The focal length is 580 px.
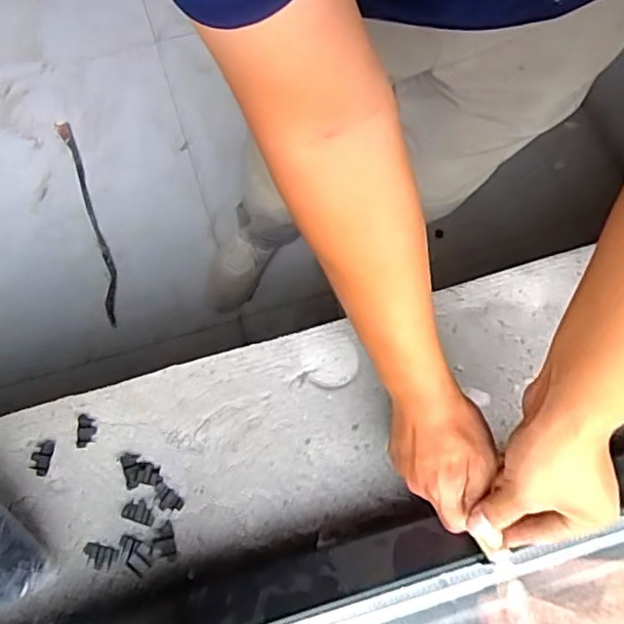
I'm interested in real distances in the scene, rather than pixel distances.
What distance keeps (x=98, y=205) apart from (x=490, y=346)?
97.6cm

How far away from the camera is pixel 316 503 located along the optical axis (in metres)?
0.588

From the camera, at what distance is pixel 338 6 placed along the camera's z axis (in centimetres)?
31.2

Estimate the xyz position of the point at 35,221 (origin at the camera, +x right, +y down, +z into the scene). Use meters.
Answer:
(-0.666, -0.218, 1.285)

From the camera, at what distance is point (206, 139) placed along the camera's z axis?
1.377 meters

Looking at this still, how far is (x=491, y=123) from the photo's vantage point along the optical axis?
650 mm

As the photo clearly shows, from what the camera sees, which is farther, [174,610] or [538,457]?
[174,610]

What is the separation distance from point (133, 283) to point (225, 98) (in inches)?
21.07

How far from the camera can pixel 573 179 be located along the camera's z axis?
1.431 m

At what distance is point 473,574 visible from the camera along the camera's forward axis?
524 millimetres

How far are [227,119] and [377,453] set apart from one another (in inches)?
40.48

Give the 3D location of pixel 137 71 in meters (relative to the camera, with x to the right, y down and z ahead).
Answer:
(-0.468, -0.646, 1.430)

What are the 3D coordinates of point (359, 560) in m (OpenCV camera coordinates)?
(0.034, 0.208, 0.535)

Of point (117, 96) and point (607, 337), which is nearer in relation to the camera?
point (607, 337)

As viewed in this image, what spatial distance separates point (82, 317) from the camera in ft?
4.031

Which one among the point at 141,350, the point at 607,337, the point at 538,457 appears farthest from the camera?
the point at 141,350

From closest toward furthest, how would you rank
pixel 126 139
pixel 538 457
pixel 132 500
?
pixel 538 457, pixel 132 500, pixel 126 139

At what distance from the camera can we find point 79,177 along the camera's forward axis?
1304 mm

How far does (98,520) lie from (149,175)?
96.6 cm

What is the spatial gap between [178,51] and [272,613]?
1364 mm

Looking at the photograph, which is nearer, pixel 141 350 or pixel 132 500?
pixel 132 500

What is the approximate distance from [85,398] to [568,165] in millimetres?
1258

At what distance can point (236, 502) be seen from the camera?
1.901 ft
